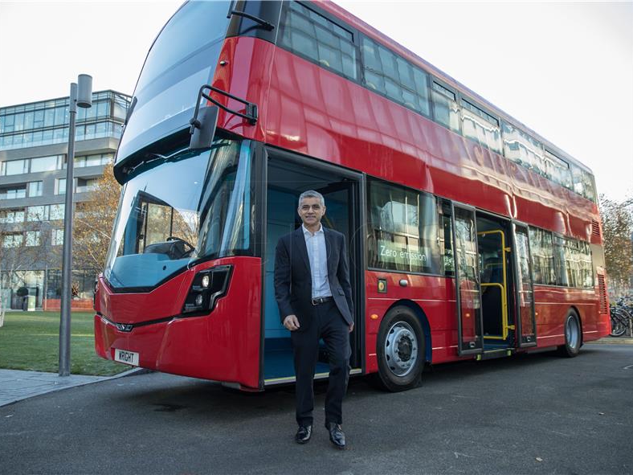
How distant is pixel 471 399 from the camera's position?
18.8ft

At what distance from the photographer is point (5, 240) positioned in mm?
25329

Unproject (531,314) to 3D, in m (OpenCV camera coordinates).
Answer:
(3.82, 1.37, 8.90)

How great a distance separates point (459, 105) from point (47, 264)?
1693 inches

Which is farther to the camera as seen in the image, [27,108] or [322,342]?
[27,108]

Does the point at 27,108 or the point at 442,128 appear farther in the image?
the point at 27,108

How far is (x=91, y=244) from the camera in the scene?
1011 inches

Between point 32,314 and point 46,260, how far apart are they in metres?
3.52

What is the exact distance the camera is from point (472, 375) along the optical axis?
25.5 feet

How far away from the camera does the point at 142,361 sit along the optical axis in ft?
14.8

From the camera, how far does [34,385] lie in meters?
6.38

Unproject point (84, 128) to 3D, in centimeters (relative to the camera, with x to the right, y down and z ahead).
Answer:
(-2351, -1109, 5078)

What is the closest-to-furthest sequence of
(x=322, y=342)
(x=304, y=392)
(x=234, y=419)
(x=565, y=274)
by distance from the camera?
(x=304, y=392), (x=234, y=419), (x=322, y=342), (x=565, y=274)

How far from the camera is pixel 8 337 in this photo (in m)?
13.3

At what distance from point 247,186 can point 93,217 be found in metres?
23.7

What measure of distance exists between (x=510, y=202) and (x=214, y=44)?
19.5 ft

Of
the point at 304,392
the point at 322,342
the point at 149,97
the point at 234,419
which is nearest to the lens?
the point at 304,392

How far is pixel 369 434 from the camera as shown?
13.6 ft

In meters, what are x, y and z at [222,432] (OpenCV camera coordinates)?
(-0.78, 1.63, 4.17)

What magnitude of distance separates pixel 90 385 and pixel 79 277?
42957 mm

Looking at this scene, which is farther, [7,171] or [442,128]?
[7,171]

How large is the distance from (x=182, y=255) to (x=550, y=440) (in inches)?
138

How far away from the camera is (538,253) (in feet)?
31.2
